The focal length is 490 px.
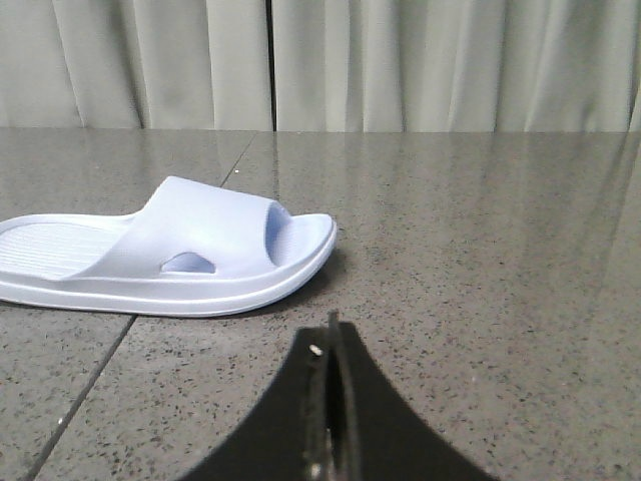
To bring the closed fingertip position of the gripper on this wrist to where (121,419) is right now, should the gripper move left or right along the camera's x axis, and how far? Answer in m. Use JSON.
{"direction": "left", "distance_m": 0.090}

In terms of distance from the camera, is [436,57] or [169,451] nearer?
[169,451]

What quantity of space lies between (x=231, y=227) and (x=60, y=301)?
110 mm

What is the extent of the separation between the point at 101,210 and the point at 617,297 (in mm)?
414

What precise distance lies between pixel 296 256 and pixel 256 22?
1.578 feet

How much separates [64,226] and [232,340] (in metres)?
0.167

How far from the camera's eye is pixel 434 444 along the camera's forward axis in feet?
0.224

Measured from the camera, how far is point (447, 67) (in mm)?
692

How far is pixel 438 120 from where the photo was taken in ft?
2.391

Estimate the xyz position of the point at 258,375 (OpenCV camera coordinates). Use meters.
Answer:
(-0.029, 0.073, 0.247)

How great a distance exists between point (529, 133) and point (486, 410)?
0.592 metres

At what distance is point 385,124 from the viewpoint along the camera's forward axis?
0.725 m

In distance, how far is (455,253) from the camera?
370 mm

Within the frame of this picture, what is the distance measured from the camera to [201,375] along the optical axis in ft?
0.812

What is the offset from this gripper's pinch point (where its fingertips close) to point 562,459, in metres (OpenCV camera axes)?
(0.096, 0.061, 0.084)

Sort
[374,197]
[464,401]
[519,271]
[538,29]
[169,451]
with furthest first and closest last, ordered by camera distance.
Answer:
[538,29]
[374,197]
[519,271]
[464,401]
[169,451]

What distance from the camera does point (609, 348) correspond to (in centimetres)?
26.6

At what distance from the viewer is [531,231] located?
1.331ft

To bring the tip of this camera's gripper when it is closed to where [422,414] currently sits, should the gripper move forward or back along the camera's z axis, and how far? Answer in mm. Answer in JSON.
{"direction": "forward", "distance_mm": 106}

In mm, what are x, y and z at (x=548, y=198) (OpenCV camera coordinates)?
(221, -29, 475)

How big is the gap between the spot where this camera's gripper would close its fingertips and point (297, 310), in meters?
0.185

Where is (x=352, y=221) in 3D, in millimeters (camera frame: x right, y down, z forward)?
(30, -6, 425)

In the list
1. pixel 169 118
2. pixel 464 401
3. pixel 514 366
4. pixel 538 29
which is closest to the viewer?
pixel 464 401

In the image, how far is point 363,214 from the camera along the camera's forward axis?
442 mm

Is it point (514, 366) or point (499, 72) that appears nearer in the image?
point (514, 366)

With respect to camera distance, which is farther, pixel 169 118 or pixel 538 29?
pixel 169 118

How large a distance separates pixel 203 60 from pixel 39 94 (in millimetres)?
253
